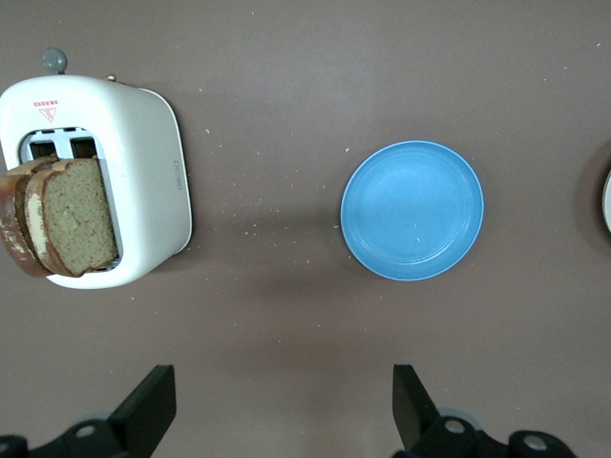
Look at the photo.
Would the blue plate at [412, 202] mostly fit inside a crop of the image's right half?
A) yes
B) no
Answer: A
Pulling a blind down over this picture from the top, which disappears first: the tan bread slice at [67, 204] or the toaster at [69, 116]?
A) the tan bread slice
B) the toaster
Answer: B
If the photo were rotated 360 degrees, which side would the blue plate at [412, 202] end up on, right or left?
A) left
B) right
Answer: B
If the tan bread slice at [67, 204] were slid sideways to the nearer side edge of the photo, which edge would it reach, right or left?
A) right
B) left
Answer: B
